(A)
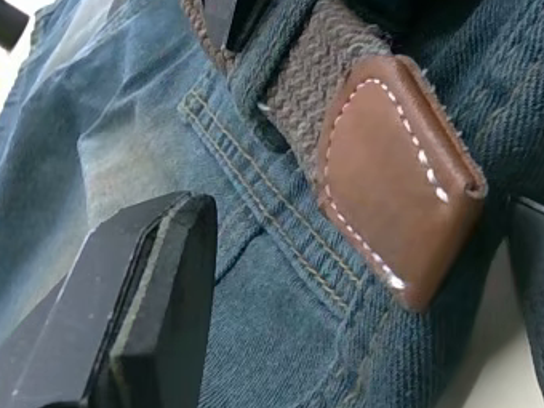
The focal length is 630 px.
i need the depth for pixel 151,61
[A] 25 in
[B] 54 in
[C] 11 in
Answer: [C] 11 in
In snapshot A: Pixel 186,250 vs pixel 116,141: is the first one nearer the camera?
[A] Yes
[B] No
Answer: [A] Yes
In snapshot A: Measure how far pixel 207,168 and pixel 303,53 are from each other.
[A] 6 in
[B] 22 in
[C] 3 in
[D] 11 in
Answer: [C] 3 in
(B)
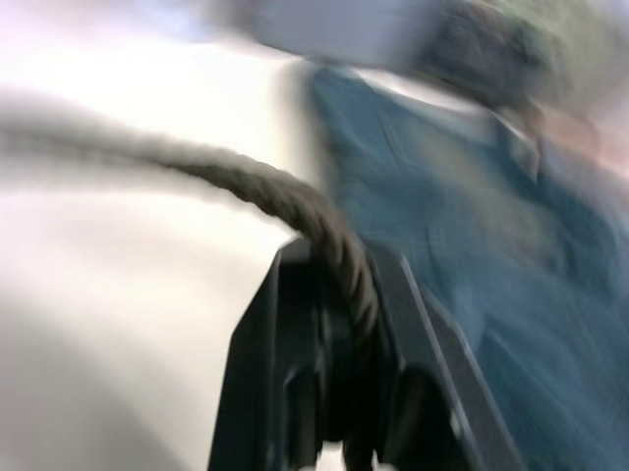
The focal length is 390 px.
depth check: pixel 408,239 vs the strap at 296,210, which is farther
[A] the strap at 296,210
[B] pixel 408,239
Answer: [B] pixel 408,239
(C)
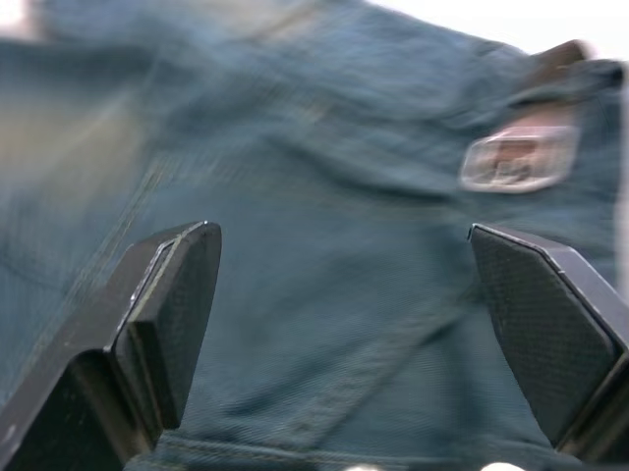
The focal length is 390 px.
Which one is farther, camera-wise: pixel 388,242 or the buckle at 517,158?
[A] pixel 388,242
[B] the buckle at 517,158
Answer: [B] the buckle at 517,158
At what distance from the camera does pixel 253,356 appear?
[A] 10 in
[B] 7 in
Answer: [B] 7 in
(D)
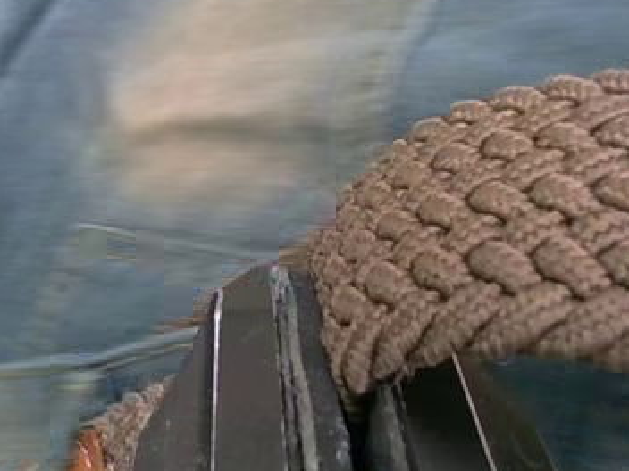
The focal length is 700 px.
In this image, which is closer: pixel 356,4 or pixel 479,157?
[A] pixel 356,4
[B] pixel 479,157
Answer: [B] pixel 479,157
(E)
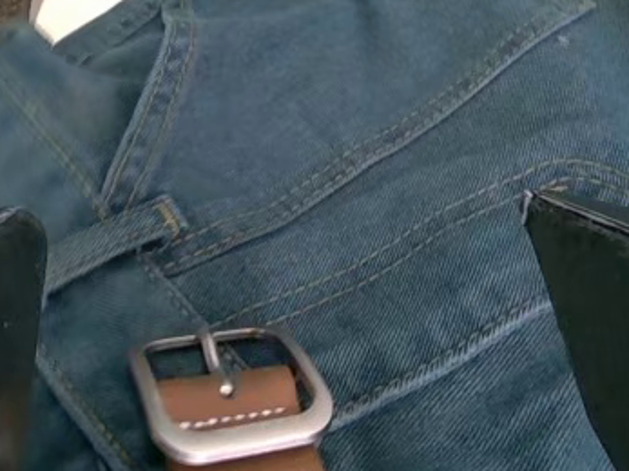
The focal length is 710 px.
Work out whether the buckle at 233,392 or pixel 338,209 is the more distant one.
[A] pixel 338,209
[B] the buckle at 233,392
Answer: [A] pixel 338,209
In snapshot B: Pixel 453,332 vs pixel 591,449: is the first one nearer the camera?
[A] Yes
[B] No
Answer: [A] Yes
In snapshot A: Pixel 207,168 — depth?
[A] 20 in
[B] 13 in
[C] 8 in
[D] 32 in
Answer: [C] 8 in
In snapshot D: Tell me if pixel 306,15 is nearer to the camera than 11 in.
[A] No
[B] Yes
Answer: [B] Yes
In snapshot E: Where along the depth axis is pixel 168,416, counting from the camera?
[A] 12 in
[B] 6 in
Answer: [B] 6 in
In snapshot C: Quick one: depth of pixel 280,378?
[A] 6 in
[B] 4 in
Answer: [A] 6 in
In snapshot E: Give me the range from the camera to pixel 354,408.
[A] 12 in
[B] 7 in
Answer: [B] 7 in
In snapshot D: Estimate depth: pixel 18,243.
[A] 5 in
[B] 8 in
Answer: [B] 8 in
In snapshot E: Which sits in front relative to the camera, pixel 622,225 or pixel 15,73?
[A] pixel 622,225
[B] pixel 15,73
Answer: [A] pixel 622,225
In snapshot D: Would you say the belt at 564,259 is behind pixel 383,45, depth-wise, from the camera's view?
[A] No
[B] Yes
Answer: [A] No
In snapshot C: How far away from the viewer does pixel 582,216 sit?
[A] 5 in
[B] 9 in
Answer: [B] 9 in
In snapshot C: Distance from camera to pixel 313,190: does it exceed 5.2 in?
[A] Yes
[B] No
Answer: [A] Yes
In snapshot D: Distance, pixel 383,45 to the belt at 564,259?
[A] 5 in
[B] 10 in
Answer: [A] 5 in
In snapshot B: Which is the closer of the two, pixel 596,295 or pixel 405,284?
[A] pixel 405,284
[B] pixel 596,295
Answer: [A] pixel 405,284
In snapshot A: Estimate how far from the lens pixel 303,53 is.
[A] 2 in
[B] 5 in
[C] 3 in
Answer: [B] 5 in
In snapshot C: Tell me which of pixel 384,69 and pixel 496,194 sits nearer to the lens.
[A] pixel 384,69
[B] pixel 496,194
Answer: [B] pixel 496,194
